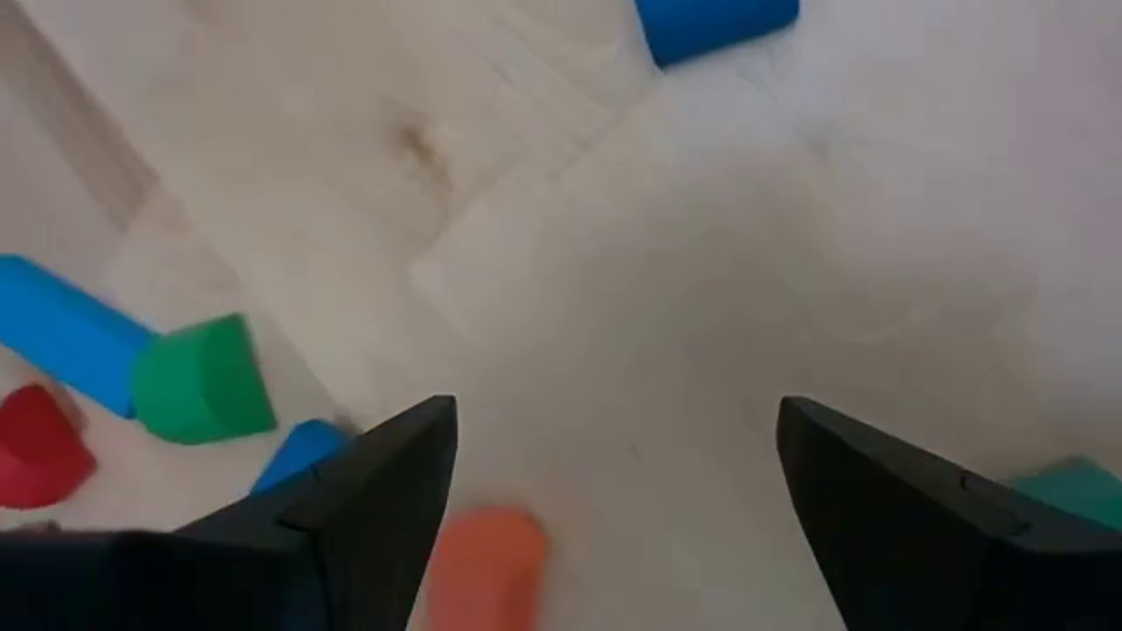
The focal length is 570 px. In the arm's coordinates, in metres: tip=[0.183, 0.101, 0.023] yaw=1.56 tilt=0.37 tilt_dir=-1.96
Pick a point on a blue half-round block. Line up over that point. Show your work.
Blue half-round block: at (312, 440)
Spot straight below the gripper: (648, 370)
Error right in the picture ≈ -0.088 m
Error up in the picture ≈ -0.025 m
Picture right, in the arm's axes = (cos(yaw), sin(yaw)) = (cos(1.56), sin(1.56)) = (0.011, 1.000)
Picture up, in the arm's axes = (-sin(yaw), cos(yaw)) = (-1.000, 0.011)
Move = error right * picture right + error up * picture up = -0.088 * (0.011, 1.000) + (-0.025) * (-1.000, 0.011) = (0.024, -0.088) m
Target = tip + move = (0.183, 0.101) + (0.024, -0.088) = (0.207, 0.013) m
Distance to move = sqrt(0.024^2 + (-0.088)^2) = 0.091 m
Lined up before moving (within 0.02 m)? 0.091 >= 0.02, so no
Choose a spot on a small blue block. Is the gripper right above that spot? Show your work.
Small blue block: at (76, 339)
Spot straight below the gripper: (648, 370)
Error right in the picture ≈ -0.175 m
Error up in the picture ≈ -0.004 m
Picture right, in the arm's axes = (cos(yaw), sin(yaw)) = (cos(1.56), sin(1.56)) = (0.011, 1.000)
Picture up, in the arm's axes = (-sin(yaw), cos(yaw)) = (-1.000, 0.011)
Move = error right * picture right + error up * picture up = -0.175 * (0.011, 1.000) + (-0.004) * (-1.000, 0.011) = (0.002, -0.175) m
Target = tip + move = (0.183, 0.101) + (0.002, -0.175) = (0.185, -0.074) m
Distance to move = sqrt(0.002^2 + (-0.175)^2) = 0.175 m
Lined up (within 0.02 m)? 0.175 >= 0.02, so no
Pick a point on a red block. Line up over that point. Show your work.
Red block: at (48, 463)
Spot straight below the gripper: (648, 370)
Error right in the picture ≈ -0.204 m
Error up in the picture ≈ -0.051 m
Picture right, in the arm's axes = (cos(yaw), sin(yaw)) = (cos(1.56), sin(1.56)) = (0.011, 1.000)
Picture up, in the arm's axes = (-sin(yaw), cos(yaw)) = (-1.000, 0.011)
Move = error right * picture right + error up * picture up = -0.204 * (0.011, 1.000) + (-0.051) * (-1.000, 0.011) = (0.049, -0.205) m
Target = tip + move = (0.183, 0.101) + (0.049, -0.205) = (0.232, -0.104) m
Distance to move = sqrt(0.049^2 + (-0.205)^2) = 0.211 m
Lined up before moving (within 0.02 m)? 0.211 >= 0.02, so no
